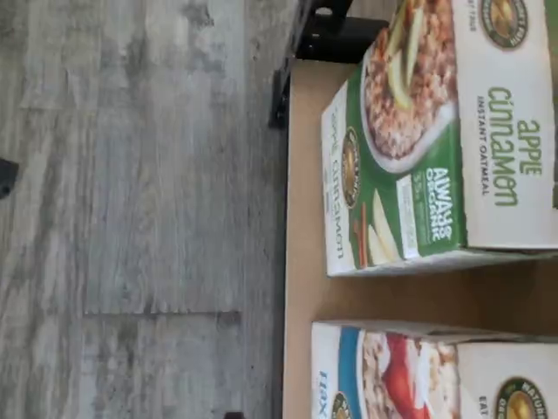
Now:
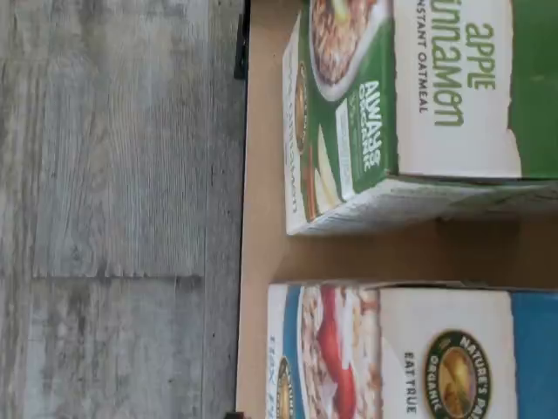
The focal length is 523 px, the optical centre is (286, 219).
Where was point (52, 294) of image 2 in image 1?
[103, 330]
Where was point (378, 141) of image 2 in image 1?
[449, 219]
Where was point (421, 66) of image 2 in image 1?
[482, 157]
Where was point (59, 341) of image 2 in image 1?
[109, 375]
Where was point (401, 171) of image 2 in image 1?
[470, 244]
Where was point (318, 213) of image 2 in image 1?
[371, 264]
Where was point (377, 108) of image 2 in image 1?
[447, 191]
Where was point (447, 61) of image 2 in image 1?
[503, 152]
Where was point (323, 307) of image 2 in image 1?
[389, 353]
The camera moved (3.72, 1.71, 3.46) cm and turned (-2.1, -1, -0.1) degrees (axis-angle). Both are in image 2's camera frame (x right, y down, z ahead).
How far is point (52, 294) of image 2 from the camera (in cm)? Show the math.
In image 1: (103, 330)
Lens distortion: small
With the camera's turn undone = (103, 330) rotated by (2.1, 1, 0.1) degrees = (114, 309)
Shift in x = 114 − 52 = 62 px
Pixels from centre = 114 − 286 = -172 px
Depth = (focal length × move right − pixels from centre × move ahead) ÷ shift = (523 × 3.72 − (-172) × 3.46) ÷ 62 = (1945.56 − (-595.12)) ÷ 62 = 2540.68 ÷ 62 = 41.0 cm
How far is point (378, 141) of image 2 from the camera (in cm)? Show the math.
In image 1: (449, 219)
Lens distortion: small
With the camera's turn undone = (449, 219) rotated by (2.1, 1, 0.1) degrees = (459, 200)
Shift in x = 459 − 378 = 81 px
Pixels from centre = 459 − 286 = 173 px
Depth = (focal length × move right − pixels from centre × move ahead) ÷ shift = (523 × 3.72 − 173 × 3.46) ÷ 81 = (1945.56 − 598.58) ÷ 81 = 1346.98 ÷ 81 = 16.6 cm
